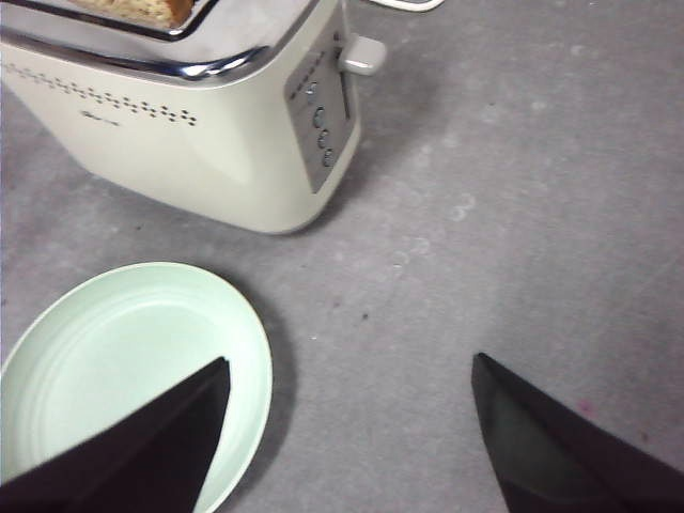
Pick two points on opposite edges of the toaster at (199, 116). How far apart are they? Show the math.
True size ≈ 24.0 cm
Endpoints: (36, 116), (358, 116)
Size in pixels = 358 - 36 = 322 px
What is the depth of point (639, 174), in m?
0.402
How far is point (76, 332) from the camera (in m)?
0.364
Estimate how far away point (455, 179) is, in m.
0.416
